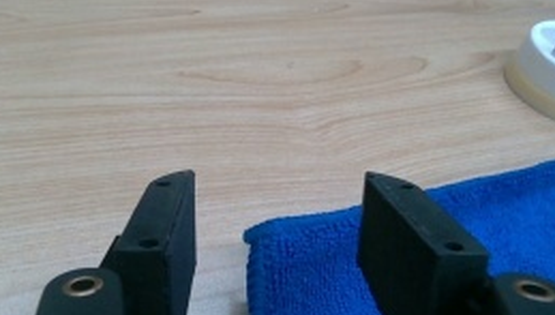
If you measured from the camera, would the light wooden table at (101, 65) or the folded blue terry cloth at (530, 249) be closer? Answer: That's the folded blue terry cloth.
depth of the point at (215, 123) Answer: 20.3 centimetres, roughly.
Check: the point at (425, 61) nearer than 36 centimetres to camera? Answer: yep
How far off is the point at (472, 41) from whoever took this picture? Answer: I'd say 30.3 centimetres.
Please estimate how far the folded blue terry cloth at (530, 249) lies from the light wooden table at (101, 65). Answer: The distance is about 19.8 centimetres.
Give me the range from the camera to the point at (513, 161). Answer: I'd say 22.5 centimetres.
